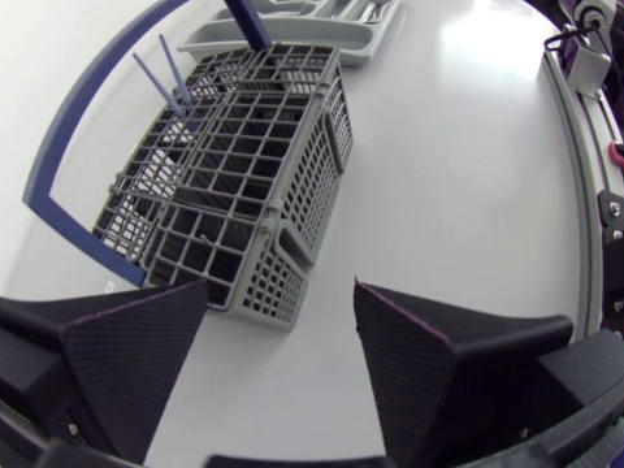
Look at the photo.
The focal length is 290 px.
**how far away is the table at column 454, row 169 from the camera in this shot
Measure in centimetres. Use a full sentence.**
From the viewpoint of this photo, the table at column 454, row 169 is 27.0 cm away.

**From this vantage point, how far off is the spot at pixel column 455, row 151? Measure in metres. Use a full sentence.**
The camera is separated from the spot at pixel column 455, row 151 by 0.277 m.

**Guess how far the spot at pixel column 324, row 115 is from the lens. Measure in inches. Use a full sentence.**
The spot at pixel column 324, row 115 sits 7.7 in from the camera.

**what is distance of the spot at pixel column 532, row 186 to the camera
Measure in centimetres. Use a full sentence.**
Measured from the camera, the spot at pixel column 532, row 186 is 24.1 cm away.

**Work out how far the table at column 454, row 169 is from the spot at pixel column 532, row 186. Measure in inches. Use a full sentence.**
The distance separating the table at column 454, row 169 and the spot at pixel column 532, row 186 is roughly 3.6 in.

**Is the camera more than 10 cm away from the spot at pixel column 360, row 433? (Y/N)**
Y

